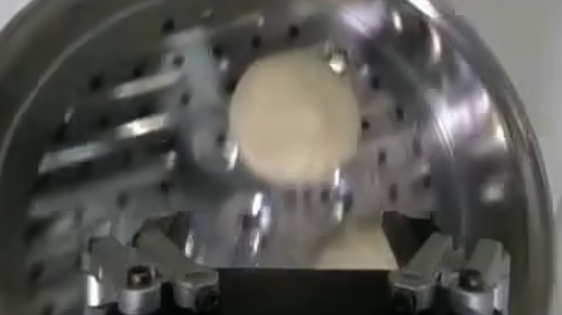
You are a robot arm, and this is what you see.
gripper aperture needed for the bun at column 291, row 120? ~73 mm
Tell me the distance between the camera and the bun at column 291, row 120. ~268 mm
